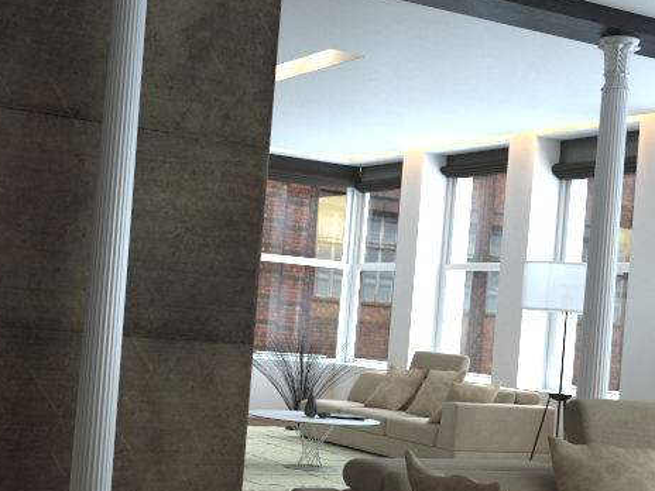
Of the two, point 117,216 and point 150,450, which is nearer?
point 117,216

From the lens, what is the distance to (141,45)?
5.80 meters

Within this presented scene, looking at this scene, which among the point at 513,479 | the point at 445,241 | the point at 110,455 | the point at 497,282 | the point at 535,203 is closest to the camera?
the point at 513,479

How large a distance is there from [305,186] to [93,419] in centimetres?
917

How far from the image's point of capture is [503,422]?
9950 mm

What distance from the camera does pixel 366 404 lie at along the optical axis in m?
11.5

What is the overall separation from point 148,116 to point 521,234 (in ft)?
20.2

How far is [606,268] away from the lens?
23.4ft

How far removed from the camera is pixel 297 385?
12.8 m

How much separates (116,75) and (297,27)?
8.26 feet

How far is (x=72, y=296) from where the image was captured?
5900 mm

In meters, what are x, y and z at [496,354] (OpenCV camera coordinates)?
(1.59, 1.03, 11.76)

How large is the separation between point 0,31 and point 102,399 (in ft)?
5.72

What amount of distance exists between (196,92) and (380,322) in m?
8.26

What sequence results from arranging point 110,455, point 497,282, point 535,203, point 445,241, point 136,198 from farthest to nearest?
point 445,241 → point 497,282 → point 535,203 → point 136,198 → point 110,455

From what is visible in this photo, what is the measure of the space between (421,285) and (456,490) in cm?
971

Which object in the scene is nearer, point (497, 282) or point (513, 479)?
point (513, 479)

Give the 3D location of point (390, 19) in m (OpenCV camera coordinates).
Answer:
(0.38, -1.36, 7.64)

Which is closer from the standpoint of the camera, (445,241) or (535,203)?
(535,203)

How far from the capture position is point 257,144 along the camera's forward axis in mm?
6388

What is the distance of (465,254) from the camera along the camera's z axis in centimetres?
1300

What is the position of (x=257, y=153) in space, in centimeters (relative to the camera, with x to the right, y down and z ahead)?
(-36, -47, 639)

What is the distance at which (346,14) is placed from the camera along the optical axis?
762 cm
